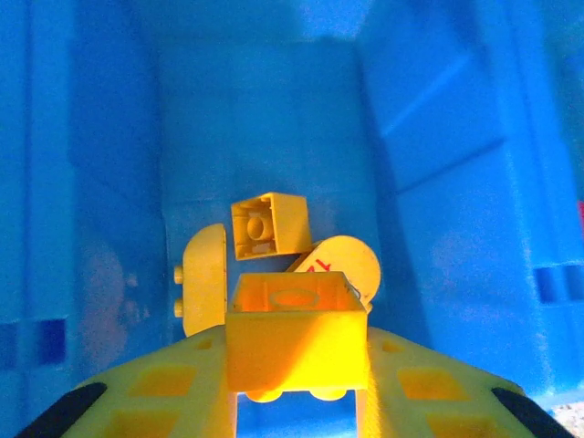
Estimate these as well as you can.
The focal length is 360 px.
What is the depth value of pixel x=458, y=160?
I'd say 5.4 in.
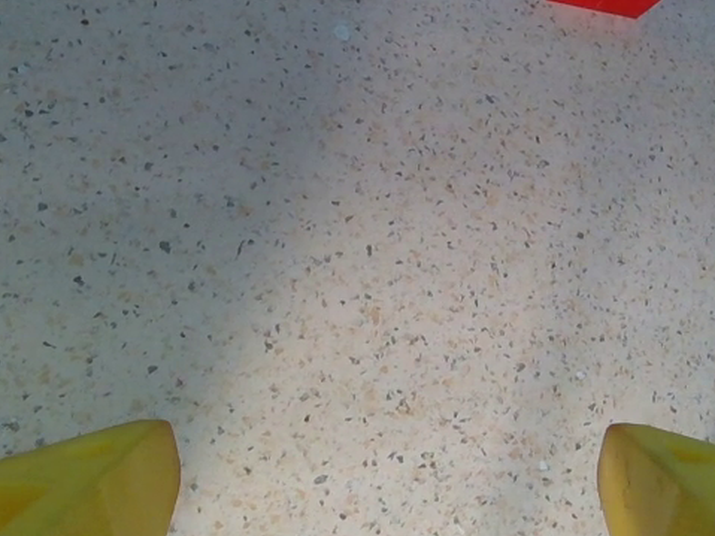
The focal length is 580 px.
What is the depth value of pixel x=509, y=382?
I'd say 9.0 in.
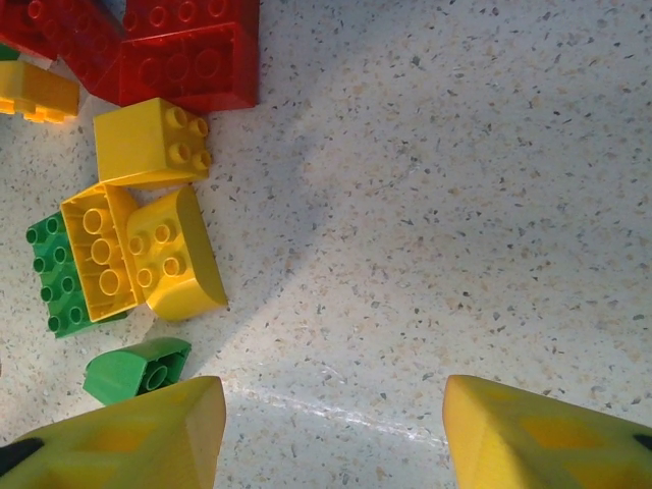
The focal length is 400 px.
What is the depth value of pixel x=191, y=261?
I'd say 7.2 in.
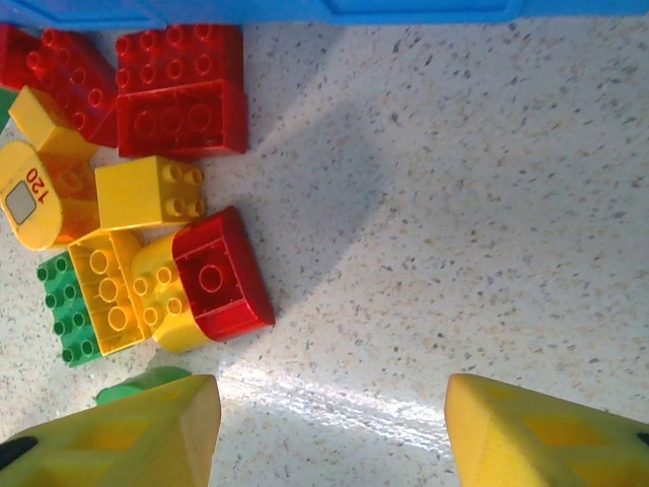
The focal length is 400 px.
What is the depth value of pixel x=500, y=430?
I'd say 2.6 in.
